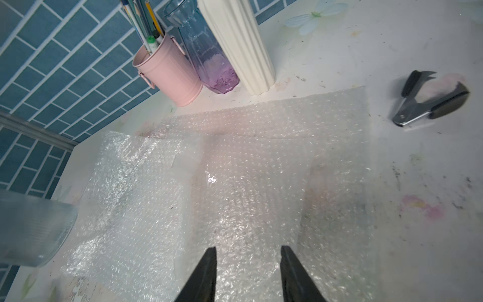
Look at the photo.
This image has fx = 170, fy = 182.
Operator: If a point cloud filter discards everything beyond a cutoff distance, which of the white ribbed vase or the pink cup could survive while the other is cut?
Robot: the white ribbed vase
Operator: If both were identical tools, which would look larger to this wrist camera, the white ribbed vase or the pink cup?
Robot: the white ribbed vase
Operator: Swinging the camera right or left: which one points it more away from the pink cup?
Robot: right
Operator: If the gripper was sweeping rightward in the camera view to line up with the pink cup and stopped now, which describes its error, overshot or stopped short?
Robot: overshot
